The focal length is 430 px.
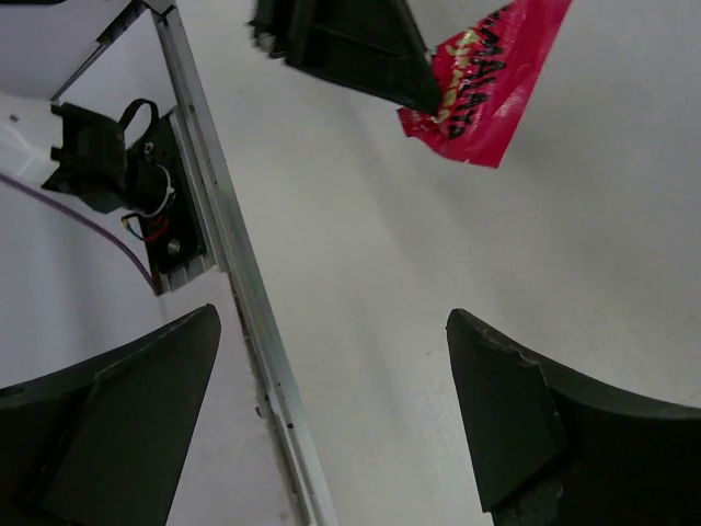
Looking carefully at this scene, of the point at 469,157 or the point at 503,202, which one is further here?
the point at 503,202

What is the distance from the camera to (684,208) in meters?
0.29

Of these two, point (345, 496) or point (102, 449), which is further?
point (345, 496)

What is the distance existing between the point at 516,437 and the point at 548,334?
25.7 cm

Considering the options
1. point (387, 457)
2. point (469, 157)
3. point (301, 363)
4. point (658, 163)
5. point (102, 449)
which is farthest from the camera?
point (301, 363)

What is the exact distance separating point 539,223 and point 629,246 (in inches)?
2.48

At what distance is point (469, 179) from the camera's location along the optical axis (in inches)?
14.37

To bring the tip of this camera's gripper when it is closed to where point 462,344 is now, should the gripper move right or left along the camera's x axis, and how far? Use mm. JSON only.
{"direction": "right", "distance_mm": 41}

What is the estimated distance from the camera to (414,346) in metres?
0.36

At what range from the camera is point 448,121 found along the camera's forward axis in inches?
8.59

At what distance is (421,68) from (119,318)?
495 mm

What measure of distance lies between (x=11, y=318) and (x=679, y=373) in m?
0.85

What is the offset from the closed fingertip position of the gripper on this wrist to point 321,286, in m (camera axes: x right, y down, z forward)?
(-0.022, 0.000, 0.267)

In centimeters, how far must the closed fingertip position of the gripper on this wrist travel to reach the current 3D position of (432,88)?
14.8

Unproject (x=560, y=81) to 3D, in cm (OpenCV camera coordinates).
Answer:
(16.9, -15.1, 34.2)

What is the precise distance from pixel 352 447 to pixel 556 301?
21.0cm

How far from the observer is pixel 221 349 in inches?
18.15

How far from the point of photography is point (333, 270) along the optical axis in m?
0.41

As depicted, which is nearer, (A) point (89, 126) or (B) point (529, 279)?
(B) point (529, 279)

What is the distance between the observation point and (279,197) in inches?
17.97

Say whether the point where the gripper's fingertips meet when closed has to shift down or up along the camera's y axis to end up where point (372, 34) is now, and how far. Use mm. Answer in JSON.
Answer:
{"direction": "up", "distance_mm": 139}

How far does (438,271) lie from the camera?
1.198ft

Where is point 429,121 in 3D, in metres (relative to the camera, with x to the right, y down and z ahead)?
(0.044, -0.082, 0.236)

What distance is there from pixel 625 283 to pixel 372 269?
0.650ft

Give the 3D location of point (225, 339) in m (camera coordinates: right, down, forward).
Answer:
(-0.135, 0.075, 0.460)

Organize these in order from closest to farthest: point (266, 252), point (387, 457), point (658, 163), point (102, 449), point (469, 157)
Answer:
point (102, 449) < point (469, 157) < point (658, 163) < point (387, 457) < point (266, 252)

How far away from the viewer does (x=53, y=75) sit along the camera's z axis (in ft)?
2.21
